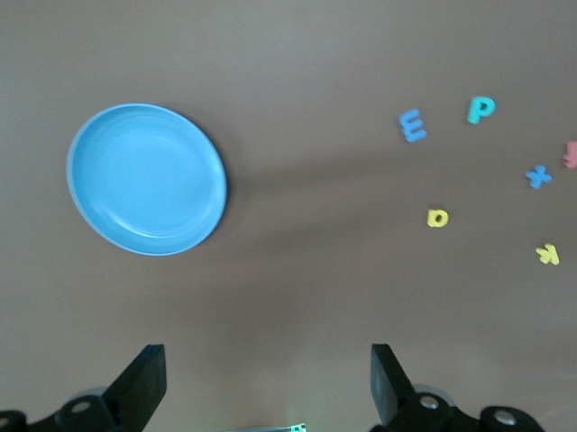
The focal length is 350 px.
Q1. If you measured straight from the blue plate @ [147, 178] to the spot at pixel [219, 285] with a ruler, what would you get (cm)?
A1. Straight line: 18.3 centimeters.

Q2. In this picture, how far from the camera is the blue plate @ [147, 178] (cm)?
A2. That's 45.9 centimeters.

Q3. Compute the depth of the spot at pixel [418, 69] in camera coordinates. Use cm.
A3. 42.1 centimeters, roughly.

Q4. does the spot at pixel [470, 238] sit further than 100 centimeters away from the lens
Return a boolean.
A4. False

